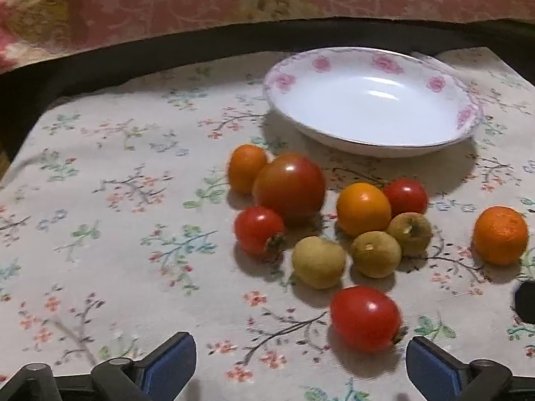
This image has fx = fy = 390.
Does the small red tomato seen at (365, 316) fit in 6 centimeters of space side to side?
Yes

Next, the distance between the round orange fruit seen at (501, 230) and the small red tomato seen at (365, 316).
10.3 centimeters

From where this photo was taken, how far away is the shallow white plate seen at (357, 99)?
33.3 centimeters

